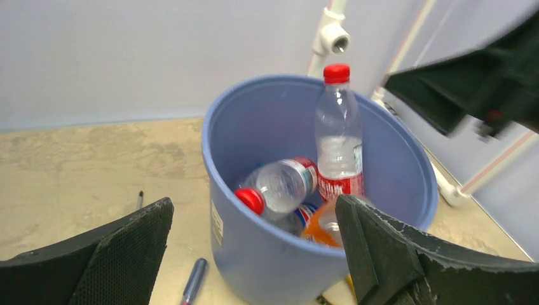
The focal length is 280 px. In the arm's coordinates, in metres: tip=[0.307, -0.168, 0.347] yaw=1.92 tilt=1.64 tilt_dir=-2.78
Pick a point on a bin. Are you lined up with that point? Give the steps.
Bin: at (278, 268)
Where the gripper would land if lowered straight down: below the picture
Error right in the picture ~ 0.039 m
Error up in the picture ~ 0.019 m
Picture right, in the arm's axes = (cos(yaw), sin(yaw)) = (cos(1.92), sin(1.92)) = (-0.342, 0.940)
Picture up, in the arm's axes = (-sin(yaw), cos(yaw)) = (-0.940, -0.342)
Move = error right * picture right + error up * picture up = 0.039 * (-0.342, 0.940) + 0.019 * (-0.940, -0.342) = (-0.031, 0.030) m
New position = tip + move = (0.307, -0.168) + (-0.031, 0.030) = (0.276, -0.138) m
Length of the move = sqrt((-0.031)**2 + 0.030**2) = 0.043 m
Lined up (within 0.02 m)? 0.043 >= 0.02, so no
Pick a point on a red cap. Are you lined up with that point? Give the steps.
Red cap: at (335, 71)
Where the gripper would land if lowered straight down: below the picture
Error right in the picture ~ 0.088 m
Error up in the picture ~ 0.213 m
Picture right, in the arm's axes = (cos(yaw), sin(yaw)) = (cos(1.92), sin(1.92)) = (-0.342, 0.940)
Picture up, in the arm's axes = (-sin(yaw), cos(yaw)) = (-0.940, -0.342)
Move = error right * picture right + error up * picture up = 0.088 * (-0.342, 0.940) + 0.213 * (-0.940, -0.342) = (-0.230, 0.010) m
New position = tip + move = (0.307, -0.168) + (-0.230, 0.010) = (0.077, -0.158) m
Length of the move = sqrt((-0.230)**2 + 0.010**2) = 0.230 m
Lined up (within 0.02 m)? 0.230 >= 0.02, so no
